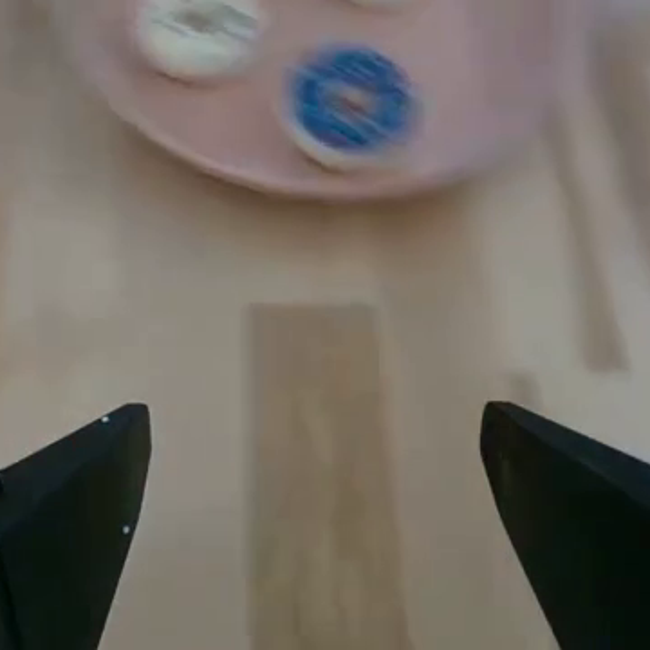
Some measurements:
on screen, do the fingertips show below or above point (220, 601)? above
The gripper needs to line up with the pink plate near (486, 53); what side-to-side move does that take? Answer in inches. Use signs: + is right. 3
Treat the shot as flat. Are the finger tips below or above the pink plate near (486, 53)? below
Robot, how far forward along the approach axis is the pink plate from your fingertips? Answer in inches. 6
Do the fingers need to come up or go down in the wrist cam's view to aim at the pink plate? up
